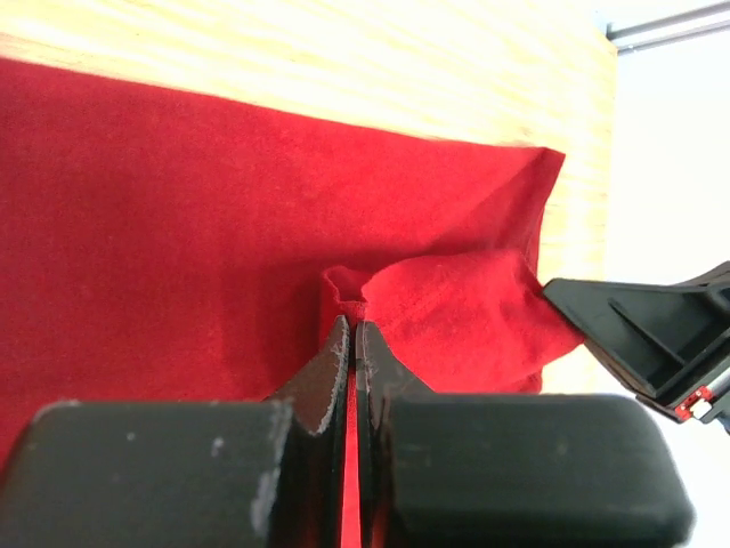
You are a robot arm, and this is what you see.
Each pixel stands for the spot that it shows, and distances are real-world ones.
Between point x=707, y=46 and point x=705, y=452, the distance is 43 centimetres.
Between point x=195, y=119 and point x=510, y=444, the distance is 16 centimetres.
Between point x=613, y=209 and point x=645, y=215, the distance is 4 centimetres.
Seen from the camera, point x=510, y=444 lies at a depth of 3 centimetres.
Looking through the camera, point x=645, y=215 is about 51 centimetres away.
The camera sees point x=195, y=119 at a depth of 15 centimetres.
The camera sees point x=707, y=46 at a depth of 46 centimetres.
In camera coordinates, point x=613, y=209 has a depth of 51 centimetres.
